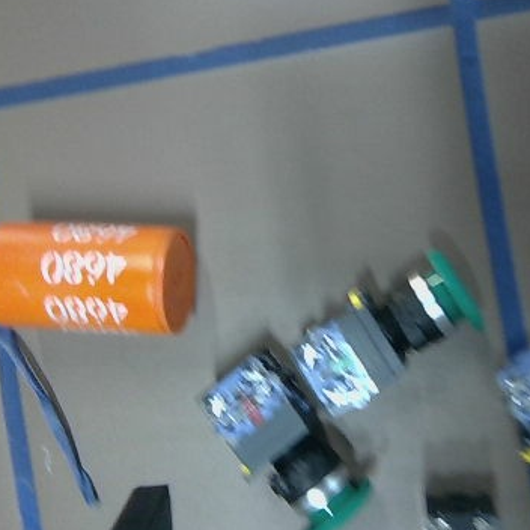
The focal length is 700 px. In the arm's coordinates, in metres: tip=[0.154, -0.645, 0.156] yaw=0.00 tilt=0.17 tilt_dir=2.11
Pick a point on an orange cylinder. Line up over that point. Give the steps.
Orange cylinder: pixel (71, 276)
Spot straight below the gripper: (386, 395)
Offset right in the picture ≈ -0.127 m
Offset up in the picture ≈ 0.052 m
Picture right, in the arm's axes = (cos(yaw), sin(yaw)) = (cos(0.00), sin(0.00)) = (1.000, 0.000)
Picture up, in the arm's axes = (-sin(yaw), cos(yaw)) = (0.000, 1.000)
Move = offset right × picture right + offset up × picture up = -0.127 × (1.000, 0.000) + 0.052 × (0.000, 1.000) = (-0.127, 0.052) m
Goal = tip + move = (0.154, -0.645) + (-0.127, 0.052) = (0.027, -0.593) m
Length of the move = √((-0.127)² + 0.052²) = 0.137 m
Lined up already (within 0.02 m)? 0.137 ≥ 0.02, so no
